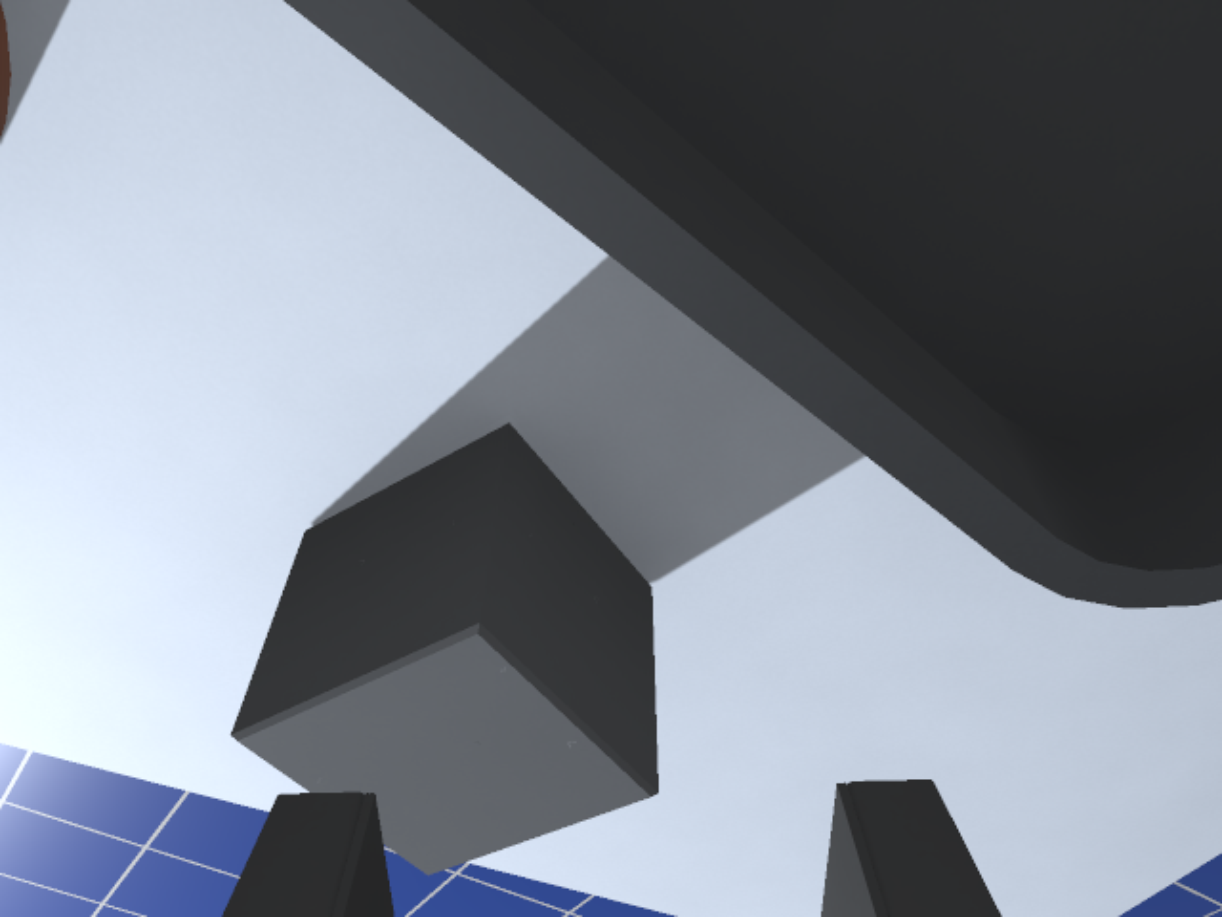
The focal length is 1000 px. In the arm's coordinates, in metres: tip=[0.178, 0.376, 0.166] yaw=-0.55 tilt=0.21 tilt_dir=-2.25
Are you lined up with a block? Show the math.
Block: pixel (463, 660)
Spot straight below the gripper: (613, 377)
Error right in the image ≈ -0.019 m
Error up in the image ≈ -0.014 m
Image right, in the arm's axes = (cos(yaw), sin(yaw)) = (cos(-0.55), sin(-0.55)) = (0.853, -0.523)
Image up, in the arm's axes = (-sin(yaw), cos(yaw)) = (0.523, 0.853)
Move = error right * image right + error up * image up = -0.019 * (0.853, -0.523) + (-0.014) * (0.523, 0.853) = (-0.024, -0.002) m
Target = tip + move = (0.178, 0.376) + (-0.024, -0.002) = (0.154, 0.374) m
Distance to move = sqrt((-0.024)^2 + (-0.002)^2) = 0.024 m
Lined up (within 0.02 m)? 0.024 >= 0.02, so no
